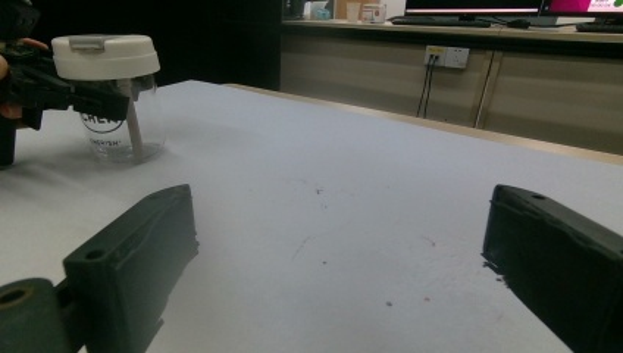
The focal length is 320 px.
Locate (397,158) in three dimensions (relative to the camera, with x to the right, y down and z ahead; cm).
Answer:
(9.4, -1.9, 34.6)

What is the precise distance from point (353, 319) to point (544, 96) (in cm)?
148.4

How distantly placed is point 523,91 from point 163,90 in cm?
135.6

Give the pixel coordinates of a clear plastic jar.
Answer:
(121, 125)

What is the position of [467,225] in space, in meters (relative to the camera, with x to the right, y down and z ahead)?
(0.118, 0.037, 0.239)

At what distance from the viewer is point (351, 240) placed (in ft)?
0.726

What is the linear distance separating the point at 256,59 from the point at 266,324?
4.421ft

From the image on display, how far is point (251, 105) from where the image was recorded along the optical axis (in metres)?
0.515

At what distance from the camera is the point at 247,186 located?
28.6 cm

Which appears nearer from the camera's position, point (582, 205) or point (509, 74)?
point (582, 205)

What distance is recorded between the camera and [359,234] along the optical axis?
227 mm

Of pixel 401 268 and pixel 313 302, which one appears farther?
pixel 401 268

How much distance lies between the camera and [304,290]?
181 mm

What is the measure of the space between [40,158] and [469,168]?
1.459 feet

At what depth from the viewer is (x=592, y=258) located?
0.210ft

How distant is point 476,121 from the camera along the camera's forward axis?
4.651ft

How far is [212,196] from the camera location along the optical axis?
0.882ft

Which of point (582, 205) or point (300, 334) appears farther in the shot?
point (582, 205)
